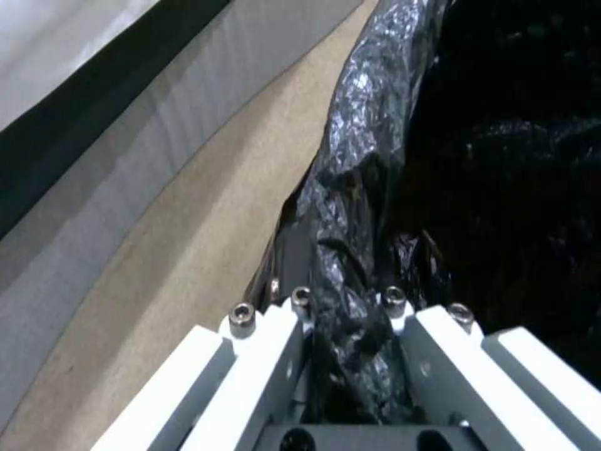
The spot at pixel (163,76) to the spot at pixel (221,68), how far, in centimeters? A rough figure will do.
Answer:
Looks like 13 centimeters.
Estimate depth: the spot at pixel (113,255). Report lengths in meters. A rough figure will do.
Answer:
Close to 0.51 meters.
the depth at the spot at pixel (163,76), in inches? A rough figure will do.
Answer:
About 19 inches from the camera.
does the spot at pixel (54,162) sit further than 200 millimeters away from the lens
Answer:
yes
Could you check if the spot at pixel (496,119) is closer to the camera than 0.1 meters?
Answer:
no
